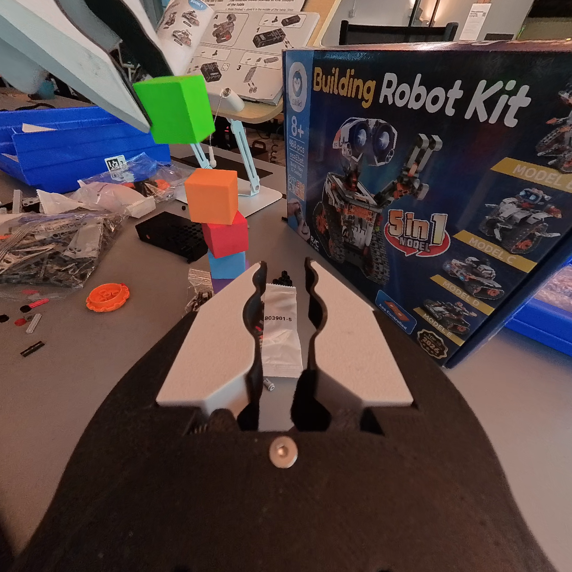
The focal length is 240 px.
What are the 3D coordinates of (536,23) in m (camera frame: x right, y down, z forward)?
(4.620, -4.828, 4.417)

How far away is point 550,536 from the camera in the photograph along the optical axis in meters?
0.15

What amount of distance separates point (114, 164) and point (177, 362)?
610 mm

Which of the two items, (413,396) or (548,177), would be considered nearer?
(413,396)

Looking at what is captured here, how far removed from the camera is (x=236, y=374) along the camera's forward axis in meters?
0.07

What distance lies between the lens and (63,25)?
0.09m

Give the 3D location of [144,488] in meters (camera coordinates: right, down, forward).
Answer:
(-0.026, 0.037, 0.044)

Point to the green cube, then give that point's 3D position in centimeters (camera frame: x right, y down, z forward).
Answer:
(176, 110), at (-5.3, -8.5, 11.6)

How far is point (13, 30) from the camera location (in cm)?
8.9

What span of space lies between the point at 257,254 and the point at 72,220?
26.1cm

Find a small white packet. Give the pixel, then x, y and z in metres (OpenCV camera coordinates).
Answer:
(280, 324), at (-0.006, 0.041, 0.250)

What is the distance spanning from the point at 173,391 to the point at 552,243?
19.9 centimetres

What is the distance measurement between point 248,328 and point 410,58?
0.689 ft

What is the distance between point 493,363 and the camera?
24.3 cm

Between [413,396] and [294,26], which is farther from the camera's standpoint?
[294,26]

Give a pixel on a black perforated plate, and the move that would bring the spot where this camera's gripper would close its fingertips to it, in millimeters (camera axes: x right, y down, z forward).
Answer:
(173, 232), offset (-161, -62, 190)

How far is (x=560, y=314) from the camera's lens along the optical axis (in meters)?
0.23

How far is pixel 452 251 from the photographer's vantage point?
18.3cm

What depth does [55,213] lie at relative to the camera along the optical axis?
1.296 feet

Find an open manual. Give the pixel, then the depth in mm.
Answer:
(241, 37), 342 mm

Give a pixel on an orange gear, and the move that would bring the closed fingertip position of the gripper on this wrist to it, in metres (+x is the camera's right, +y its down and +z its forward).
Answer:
(107,297), offset (-0.195, 0.027, 0.109)

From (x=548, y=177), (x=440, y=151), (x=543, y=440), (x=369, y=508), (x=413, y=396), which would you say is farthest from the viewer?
(x=543, y=440)

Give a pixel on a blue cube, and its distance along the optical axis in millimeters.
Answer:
[226, 264], 179 millimeters
